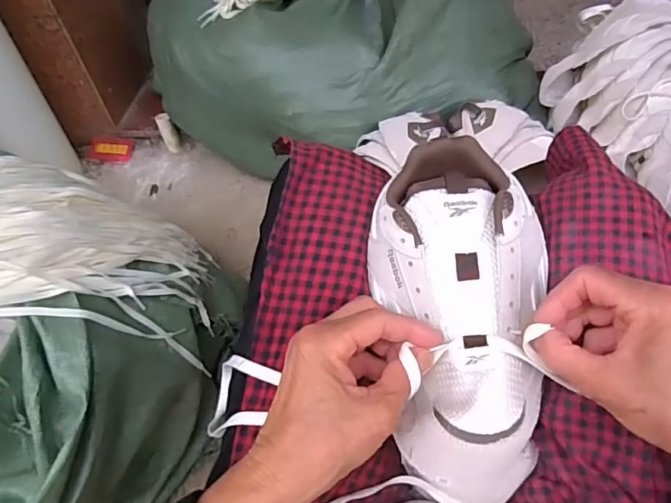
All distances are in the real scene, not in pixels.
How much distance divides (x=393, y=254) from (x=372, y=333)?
72 mm

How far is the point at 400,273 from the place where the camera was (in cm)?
36.0

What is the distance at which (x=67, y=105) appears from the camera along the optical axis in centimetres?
103.7

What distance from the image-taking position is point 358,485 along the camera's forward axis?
14.27 inches

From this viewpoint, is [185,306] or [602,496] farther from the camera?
[185,306]

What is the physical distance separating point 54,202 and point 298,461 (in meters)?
0.471

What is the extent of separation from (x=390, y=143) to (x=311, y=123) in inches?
5.29

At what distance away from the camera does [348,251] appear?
0.382m

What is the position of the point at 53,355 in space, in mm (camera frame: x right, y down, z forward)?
(-269, 99, 523)

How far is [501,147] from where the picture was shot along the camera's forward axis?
2.333 ft

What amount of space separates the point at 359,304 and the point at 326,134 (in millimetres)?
484

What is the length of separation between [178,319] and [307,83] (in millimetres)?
379

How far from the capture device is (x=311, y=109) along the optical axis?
76.2 cm

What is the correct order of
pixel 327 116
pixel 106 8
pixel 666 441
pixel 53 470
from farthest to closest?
pixel 106 8
pixel 327 116
pixel 53 470
pixel 666 441

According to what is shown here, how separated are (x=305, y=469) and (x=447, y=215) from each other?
0.187m

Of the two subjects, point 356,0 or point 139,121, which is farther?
point 139,121

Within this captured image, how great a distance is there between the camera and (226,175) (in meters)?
1.050

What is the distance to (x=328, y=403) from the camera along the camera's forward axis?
0.290 m

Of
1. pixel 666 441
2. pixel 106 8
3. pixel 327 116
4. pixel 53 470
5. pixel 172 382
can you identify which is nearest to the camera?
pixel 666 441

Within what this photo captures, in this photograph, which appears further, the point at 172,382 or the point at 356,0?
the point at 356,0

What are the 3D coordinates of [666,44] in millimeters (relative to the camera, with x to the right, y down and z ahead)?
(467, -292, 667)

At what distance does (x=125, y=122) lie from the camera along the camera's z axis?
108.0cm

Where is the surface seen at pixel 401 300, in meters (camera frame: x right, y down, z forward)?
(0.048, 0.034, 0.363)
